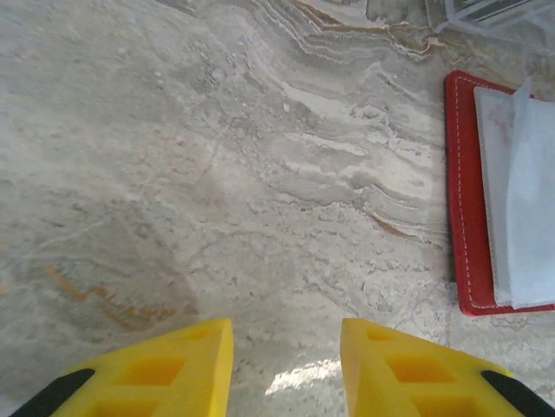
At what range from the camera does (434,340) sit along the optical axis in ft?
0.442

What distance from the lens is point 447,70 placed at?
151 mm

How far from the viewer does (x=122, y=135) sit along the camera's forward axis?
0.302 feet

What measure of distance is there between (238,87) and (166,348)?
0.255 ft

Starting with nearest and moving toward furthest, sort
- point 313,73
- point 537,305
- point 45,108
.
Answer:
1. point 45,108
2. point 313,73
3. point 537,305

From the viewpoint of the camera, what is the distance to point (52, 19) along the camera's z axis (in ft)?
0.286

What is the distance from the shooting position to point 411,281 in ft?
0.433

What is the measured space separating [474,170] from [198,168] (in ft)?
0.378

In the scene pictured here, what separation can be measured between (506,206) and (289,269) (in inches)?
3.99

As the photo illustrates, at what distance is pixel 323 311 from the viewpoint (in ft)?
0.375

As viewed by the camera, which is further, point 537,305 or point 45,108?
point 537,305

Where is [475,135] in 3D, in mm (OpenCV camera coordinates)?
(84, -32, 147)

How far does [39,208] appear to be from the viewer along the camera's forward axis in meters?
0.083

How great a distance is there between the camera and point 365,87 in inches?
5.11

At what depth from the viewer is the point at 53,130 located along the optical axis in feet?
0.280

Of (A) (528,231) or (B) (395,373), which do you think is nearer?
(B) (395,373)

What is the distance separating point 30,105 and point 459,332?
0.549 feet

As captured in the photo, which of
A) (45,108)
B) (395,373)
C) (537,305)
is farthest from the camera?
(537,305)

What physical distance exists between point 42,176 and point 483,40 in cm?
19.2

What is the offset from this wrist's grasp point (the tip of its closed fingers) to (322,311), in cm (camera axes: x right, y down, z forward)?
(1.2, -0.1, 2.1)

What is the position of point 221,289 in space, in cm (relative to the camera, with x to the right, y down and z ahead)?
(-1.8, 2.4, 10.0)

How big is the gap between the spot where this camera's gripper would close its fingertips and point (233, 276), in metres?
0.023

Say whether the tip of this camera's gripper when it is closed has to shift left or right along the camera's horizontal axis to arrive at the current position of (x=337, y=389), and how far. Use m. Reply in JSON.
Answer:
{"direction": "right", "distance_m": 0.018}

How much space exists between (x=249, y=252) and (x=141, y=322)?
0.116ft

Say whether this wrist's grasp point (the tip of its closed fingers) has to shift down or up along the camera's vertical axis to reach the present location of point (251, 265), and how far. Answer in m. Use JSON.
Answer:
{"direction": "up", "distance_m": 0.018}

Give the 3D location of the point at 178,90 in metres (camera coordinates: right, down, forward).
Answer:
(-0.030, -0.035, 0.100)
